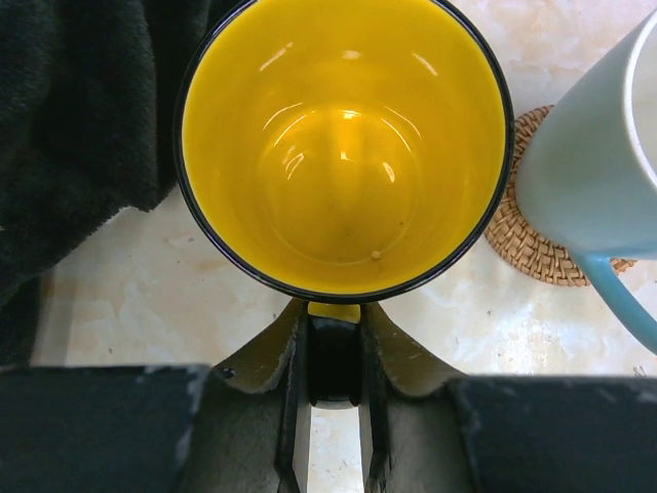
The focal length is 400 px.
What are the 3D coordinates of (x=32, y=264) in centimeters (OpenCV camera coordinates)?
(-11.6, 0.7, 15.3)

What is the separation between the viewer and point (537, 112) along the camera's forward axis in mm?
217

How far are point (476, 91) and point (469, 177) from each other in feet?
0.079

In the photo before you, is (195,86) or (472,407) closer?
(472,407)

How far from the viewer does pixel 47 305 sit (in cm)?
22.6

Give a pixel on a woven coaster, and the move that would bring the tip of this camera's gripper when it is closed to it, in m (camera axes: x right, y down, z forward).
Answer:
(529,252), offset (0.102, -0.017, 0.060)

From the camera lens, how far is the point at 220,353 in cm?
21.8

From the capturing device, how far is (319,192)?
0.576 ft

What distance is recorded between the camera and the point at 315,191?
175 millimetres

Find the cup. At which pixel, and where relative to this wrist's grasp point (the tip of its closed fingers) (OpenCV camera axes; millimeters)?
[344,144], offset (4, -64, 25)

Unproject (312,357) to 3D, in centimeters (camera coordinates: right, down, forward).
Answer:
(-0.4, 2.3, 8.5)

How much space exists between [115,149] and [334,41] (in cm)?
9.6

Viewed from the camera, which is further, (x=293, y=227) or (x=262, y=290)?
(x=262, y=290)

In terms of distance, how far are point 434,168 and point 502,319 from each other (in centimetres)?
10.5

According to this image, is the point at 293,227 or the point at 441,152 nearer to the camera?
the point at 441,152

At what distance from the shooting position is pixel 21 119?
12.0 centimetres

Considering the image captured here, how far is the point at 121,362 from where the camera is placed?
0.723 ft

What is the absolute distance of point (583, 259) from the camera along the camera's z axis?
0.591 ft

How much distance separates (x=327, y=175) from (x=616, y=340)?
17.4 cm
